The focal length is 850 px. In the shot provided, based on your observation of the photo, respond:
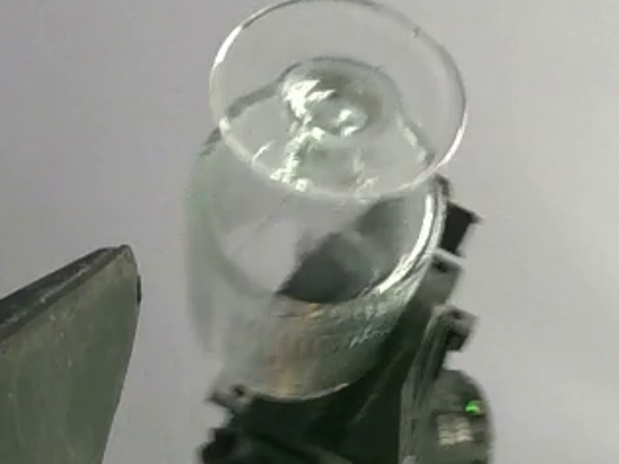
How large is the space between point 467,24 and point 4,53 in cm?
48.2

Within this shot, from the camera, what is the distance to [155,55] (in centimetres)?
88.8

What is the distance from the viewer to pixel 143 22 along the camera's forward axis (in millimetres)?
888

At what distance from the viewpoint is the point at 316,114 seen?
0.636 feet

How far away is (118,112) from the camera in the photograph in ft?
2.912

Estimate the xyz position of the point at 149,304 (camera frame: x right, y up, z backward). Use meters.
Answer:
(-0.159, -0.072, -0.890)

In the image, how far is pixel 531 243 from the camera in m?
0.897

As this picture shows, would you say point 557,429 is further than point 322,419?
Yes

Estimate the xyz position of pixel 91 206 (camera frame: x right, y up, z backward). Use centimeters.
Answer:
(-21.9, 2.8, -88.7)

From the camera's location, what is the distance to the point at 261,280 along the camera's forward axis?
0.221m

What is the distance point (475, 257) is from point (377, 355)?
2.116 ft

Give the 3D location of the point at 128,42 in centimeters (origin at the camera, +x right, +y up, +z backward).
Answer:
(-18.6, 19.8, -88.7)

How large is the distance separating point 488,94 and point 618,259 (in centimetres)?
22.9

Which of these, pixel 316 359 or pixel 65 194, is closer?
pixel 316 359

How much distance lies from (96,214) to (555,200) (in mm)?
481

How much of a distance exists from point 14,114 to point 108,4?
5.78 inches

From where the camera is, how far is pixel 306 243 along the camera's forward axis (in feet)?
0.675

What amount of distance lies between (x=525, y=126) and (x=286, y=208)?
0.745 metres

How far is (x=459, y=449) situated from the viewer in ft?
1.359

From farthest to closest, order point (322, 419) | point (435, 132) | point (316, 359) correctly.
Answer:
point (322, 419) > point (316, 359) > point (435, 132)

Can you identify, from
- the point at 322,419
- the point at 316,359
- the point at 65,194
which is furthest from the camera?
the point at 65,194

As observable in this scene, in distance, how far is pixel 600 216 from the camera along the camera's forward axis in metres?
0.899
